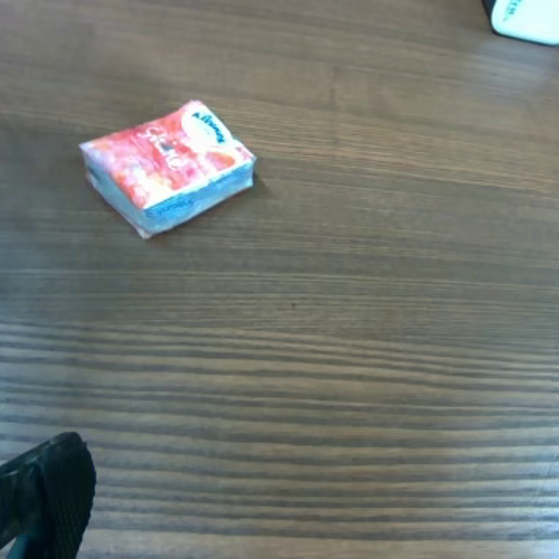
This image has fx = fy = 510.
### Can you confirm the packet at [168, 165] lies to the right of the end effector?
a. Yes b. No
b. No

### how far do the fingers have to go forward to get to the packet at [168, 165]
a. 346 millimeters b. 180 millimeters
b. 180 millimeters

